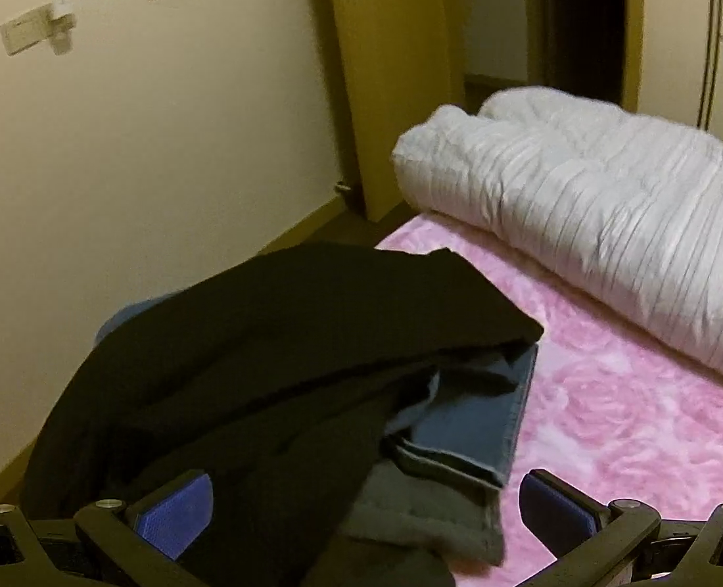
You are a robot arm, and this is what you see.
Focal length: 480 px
Q: What's the camera's distance to the pink bed seen at (692,460)? Round it.
A: I'd estimate 36cm.
Q: Compute the depth difference, the spot at pixel (79,204) minus the spot at pixel (651,365). Round it.
A: Roughly 63cm.
Q: Let me know how far beyond the spot at pixel (485,551) the spot at pixel (121,81) sits along the viewing direction. Round it.
A: The spot at pixel (121,81) sits 74cm further back.
Q: Depth reading at the spot at pixel (247,132)? Round it.
A: Estimated at 137cm.
Q: how far between the spot at pixel (79,204) and the pink bed seen at (692,460)
Round it.
A: About 130cm, straight-line.
Q: Now find how far the spot at pixel (651,365) is from the spot at pixel (485,551). Round it.
A: 28cm or so.
Q: distance from camera to the spot at pixel (448,473)? Round it.
A: Depth: 33cm.
Q: Depth reading at the spot at pixel (388,495)? Round it.
A: Estimated at 33cm.
